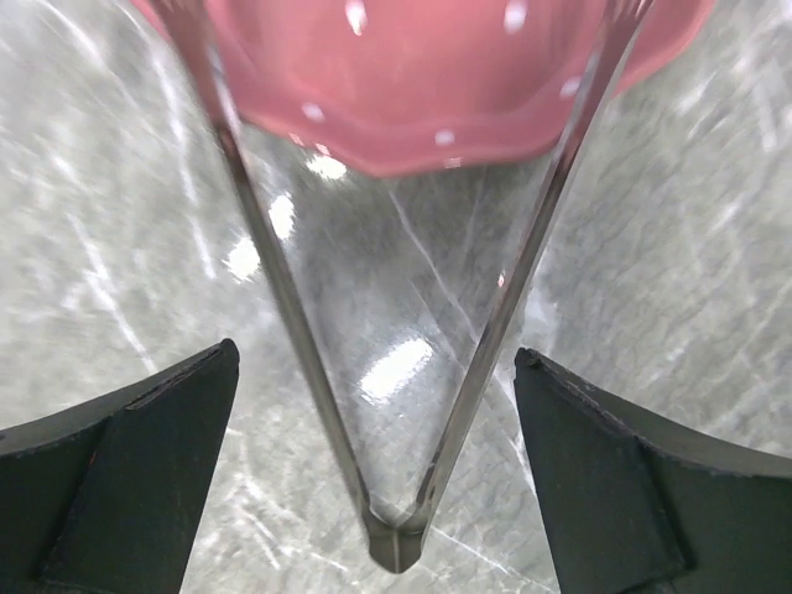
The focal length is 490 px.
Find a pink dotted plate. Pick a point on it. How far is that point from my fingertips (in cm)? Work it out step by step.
Where the fingertips would meet: pixel (375, 357), depth ≈ 14.9 cm
Pink dotted plate: pixel (394, 87), depth ≈ 16.0 cm
Ahead = object depth - fingertip depth = 16.0 - 14.9 = 1.1 cm
Right of the fingertips ≈ 0.6 cm
Down from the fingertips ≈ -8.8 cm
Straight-line distance = √(ahead² + right² + down²) = √(1.1² + 0.6² + (-8.8)²) = 8.9 cm
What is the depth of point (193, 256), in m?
0.19
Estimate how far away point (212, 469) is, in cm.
13.1
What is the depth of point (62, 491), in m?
0.07
